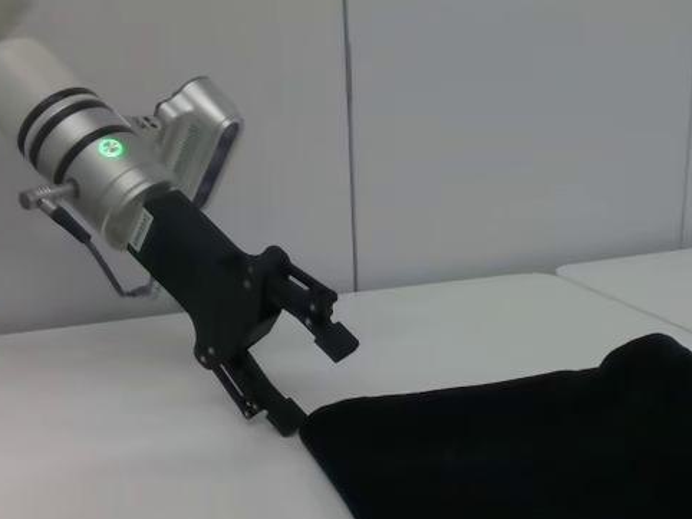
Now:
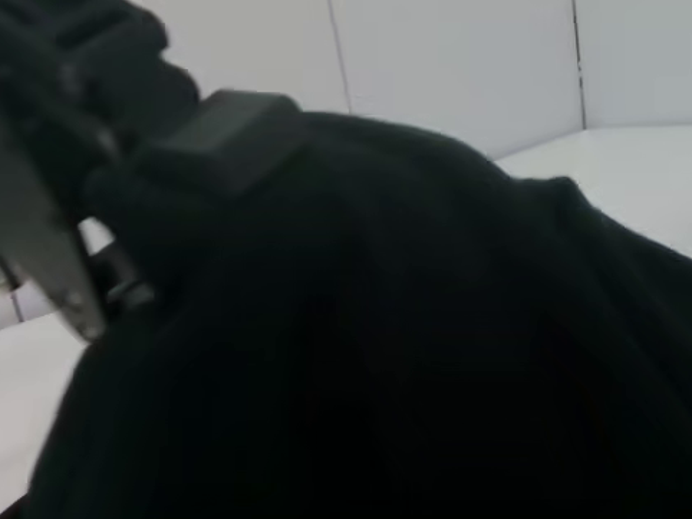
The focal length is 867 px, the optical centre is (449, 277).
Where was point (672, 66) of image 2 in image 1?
out of view
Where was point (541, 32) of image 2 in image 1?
out of view
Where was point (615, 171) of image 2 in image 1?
out of view
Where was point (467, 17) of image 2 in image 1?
out of view
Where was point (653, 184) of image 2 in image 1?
out of view
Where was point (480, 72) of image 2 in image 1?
out of view
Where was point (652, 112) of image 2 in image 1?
out of view
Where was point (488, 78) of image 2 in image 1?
out of view
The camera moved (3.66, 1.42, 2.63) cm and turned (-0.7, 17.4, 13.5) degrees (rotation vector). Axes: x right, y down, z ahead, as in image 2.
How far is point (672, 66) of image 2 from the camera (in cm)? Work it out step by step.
In image 1: out of view, so can't triangulate
Estimated depth ≈ 112.5 cm
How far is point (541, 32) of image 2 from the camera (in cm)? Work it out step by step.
In image 1: out of view, so can't triangulate
Estimated depth ≈ 117.3 cm
